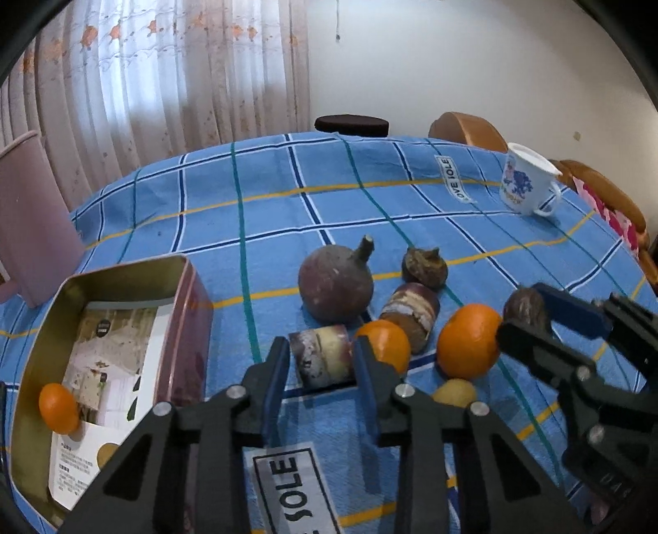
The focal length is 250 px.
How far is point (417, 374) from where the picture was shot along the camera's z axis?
13.8 centimetres

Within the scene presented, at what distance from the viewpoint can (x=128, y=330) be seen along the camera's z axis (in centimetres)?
15.7

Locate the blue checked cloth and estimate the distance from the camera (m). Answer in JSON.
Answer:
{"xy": [255, 197], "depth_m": 0.289}

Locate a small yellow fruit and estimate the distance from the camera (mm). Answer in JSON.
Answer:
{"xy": [455, 392], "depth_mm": 108}

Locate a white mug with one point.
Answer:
[528,180]

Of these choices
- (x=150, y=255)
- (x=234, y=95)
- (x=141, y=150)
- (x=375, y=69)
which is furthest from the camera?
(x=375, y=69)

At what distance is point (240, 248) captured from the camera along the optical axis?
227 millimetres

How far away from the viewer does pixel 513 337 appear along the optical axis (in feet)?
0.280

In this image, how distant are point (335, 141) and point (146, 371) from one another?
340 mm

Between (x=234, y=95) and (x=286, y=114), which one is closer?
(x=234, y=95)

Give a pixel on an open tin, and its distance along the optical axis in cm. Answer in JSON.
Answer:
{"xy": [123, 270], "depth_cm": 15.0}

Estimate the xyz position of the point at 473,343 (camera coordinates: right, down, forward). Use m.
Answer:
(0.079, 0.033, 0.112)

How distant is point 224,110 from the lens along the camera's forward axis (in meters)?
1.083

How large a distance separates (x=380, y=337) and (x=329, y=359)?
0.029m

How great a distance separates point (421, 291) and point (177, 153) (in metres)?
1.264

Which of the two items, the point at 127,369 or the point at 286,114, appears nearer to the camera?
the point at 127,369

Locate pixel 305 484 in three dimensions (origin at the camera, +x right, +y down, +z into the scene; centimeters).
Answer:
(-0.8, 10.1, 9.5)

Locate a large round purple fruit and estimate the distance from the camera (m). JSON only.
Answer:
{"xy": [335, 283], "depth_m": 0.143}

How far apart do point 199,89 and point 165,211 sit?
1127 mm

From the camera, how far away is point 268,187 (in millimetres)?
295

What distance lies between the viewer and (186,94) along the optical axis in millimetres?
858

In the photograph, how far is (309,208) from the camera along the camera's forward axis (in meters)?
0.273
